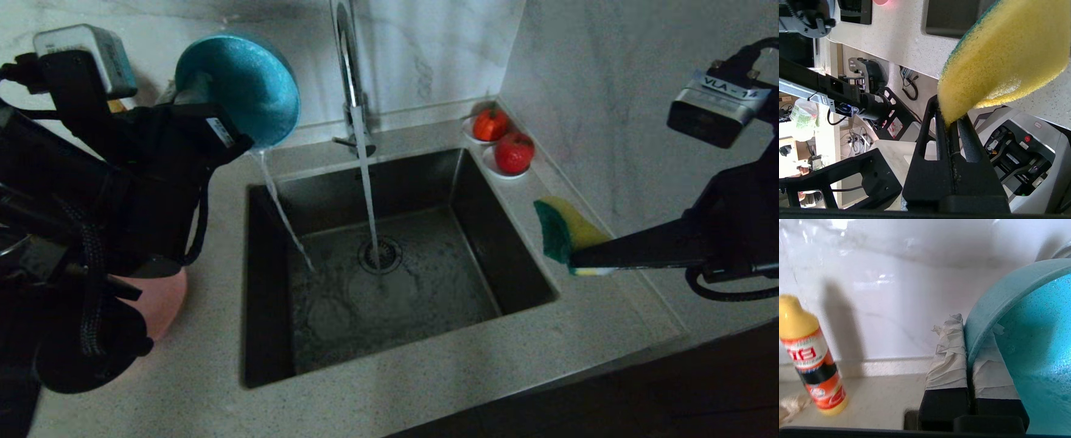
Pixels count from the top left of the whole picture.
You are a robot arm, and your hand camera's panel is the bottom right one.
the yellow soap bottle located at (809,356) camera range: 331mm
farthest of the beige cloth wad located at (779,410) and the spot at pixel (1061,400): the beige cloth wad located at (779,410)
camera range to the spot at pixel (1026,355): 180mm
Euclidean distance the yellow soap bottle located at (809,356) to the beige cloth wad located at (779,410): 199mm
the spot at pixel (1046,329) camera range: 168mm
the spot at pixel (829,283) camera range: 401mm
the spot at pixel (787,341) ↔ the spot at pixel (1046,329) distance: 342mm
the spot at pixel (918,273) depth: 392mm
